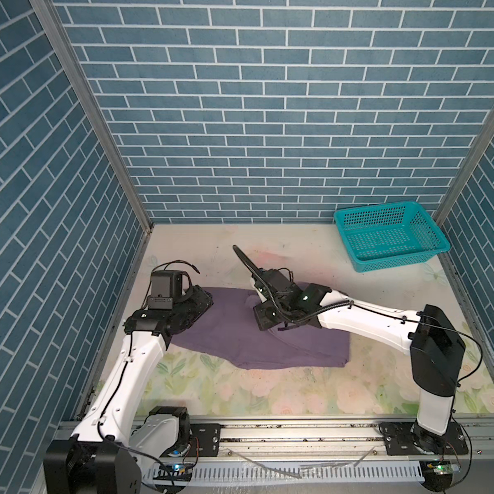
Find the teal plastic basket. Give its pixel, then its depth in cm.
(378, 236), 119.9 cm
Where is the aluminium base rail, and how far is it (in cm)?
(491, 438), 77.0 cm
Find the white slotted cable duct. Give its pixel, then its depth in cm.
(369, 472), 71.3 cm
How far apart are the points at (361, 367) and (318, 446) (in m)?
0.239
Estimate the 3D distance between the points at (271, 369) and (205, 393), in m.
0.189
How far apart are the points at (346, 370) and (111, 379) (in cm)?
62.2
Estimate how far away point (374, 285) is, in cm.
108.7
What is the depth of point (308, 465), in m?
0.719
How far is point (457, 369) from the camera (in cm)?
49.4
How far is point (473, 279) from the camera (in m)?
1.040
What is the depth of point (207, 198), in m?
1.174
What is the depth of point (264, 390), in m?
0.832
